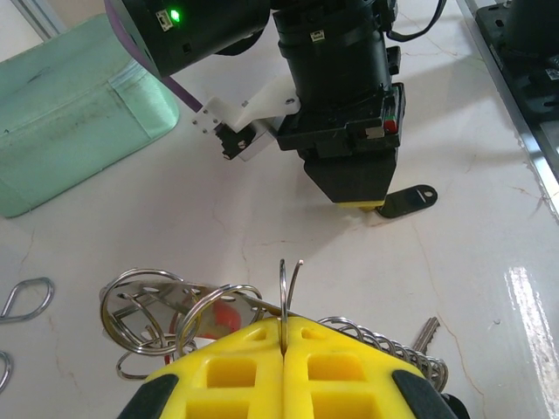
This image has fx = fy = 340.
From the jaws, how far left or right is the silver key in mm? right by 85
Operator here: in the gripper camera, should I jog up or down to aim at the silver key? down
How far in front of the end effector tip, along its axis, is the silver key in mm? 83
